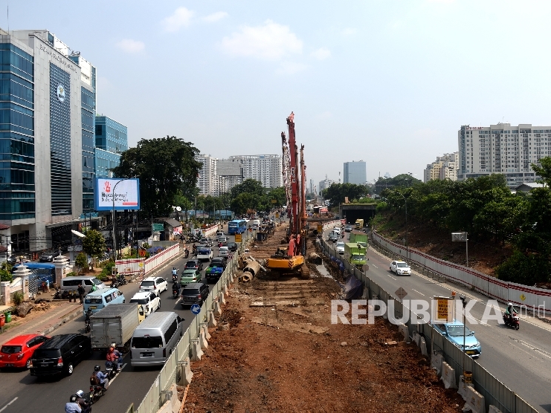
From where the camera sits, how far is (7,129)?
4880 cm

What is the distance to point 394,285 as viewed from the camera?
34839 mm

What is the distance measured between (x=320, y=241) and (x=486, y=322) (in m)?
41.8

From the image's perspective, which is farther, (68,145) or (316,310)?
(68,145)

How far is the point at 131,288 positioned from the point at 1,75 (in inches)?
1180

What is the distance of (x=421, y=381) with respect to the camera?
15.4 m

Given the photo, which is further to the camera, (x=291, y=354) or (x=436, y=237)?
(x=436, y=237)

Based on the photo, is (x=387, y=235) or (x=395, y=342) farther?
(x=387, y=235)

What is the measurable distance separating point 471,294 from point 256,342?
731 inches

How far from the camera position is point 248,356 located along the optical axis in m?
18.5

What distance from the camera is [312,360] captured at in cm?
1803

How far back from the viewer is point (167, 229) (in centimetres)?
7064

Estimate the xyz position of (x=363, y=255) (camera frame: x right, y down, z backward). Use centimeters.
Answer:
(864, 482, -4414)

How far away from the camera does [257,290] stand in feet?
109

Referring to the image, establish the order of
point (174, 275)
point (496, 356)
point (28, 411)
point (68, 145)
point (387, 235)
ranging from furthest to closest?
point (387, 235) > point (68, 145) > point (174, 275) > point (496, 356) > point (28, 411)

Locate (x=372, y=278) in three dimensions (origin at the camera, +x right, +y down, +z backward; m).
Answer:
(8.08, 6.06, -37.81)

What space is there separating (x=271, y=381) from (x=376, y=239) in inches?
2244

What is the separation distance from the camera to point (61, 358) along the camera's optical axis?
16095 mm

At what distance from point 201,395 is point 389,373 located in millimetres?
6719

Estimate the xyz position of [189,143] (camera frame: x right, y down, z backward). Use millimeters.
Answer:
(-13598, -9919, -72185)

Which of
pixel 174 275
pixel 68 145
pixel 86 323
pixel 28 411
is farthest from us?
pixel 68 145

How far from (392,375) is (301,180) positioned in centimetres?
3612

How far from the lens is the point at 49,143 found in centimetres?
5664
